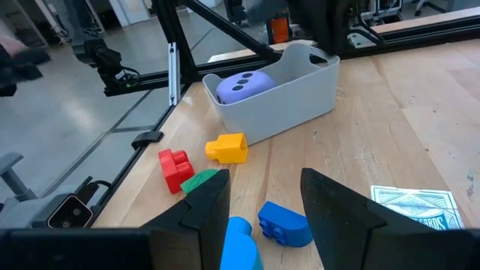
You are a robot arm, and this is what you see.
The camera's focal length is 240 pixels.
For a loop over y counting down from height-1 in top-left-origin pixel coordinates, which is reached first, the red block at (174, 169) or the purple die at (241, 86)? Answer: the red block
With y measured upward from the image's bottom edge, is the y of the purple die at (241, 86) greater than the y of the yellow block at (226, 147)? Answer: yes
